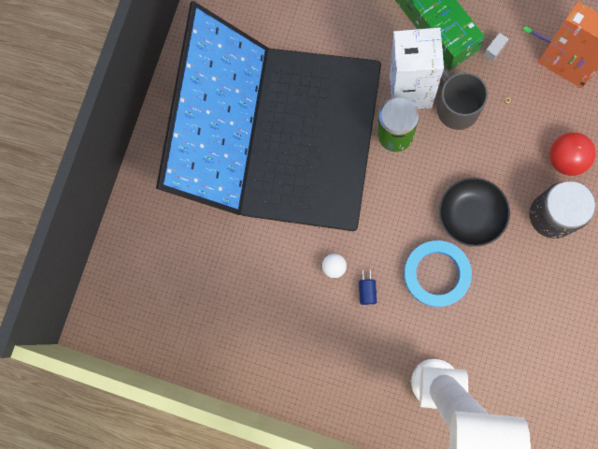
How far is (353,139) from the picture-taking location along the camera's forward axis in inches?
50.75

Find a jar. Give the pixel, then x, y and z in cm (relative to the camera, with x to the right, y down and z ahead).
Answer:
(562,210), at (42.6, -2.3, 113.6)

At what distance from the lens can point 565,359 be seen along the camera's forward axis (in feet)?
3.963

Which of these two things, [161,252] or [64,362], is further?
[161,252]

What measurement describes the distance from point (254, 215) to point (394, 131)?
0.299 m

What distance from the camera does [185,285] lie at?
1288 millimetres

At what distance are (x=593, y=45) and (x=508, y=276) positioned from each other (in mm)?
407

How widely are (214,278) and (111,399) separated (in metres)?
0.831

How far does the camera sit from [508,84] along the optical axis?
4.235ft

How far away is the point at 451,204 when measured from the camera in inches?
49.58

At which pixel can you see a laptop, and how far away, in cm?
[268, 127], 130.6 cm

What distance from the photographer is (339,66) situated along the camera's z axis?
131.3cm

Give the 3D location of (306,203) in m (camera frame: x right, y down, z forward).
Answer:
(0.013, -0.038, 1.278)

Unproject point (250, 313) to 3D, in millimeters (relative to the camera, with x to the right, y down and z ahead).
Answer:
(-87, 161, 1269)

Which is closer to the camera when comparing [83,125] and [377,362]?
[83,125]

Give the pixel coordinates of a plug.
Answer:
[367,291]

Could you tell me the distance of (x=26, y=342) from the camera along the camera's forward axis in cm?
117.2

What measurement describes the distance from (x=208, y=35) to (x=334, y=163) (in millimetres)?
316

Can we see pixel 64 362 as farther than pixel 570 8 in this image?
No

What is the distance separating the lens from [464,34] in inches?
48.93
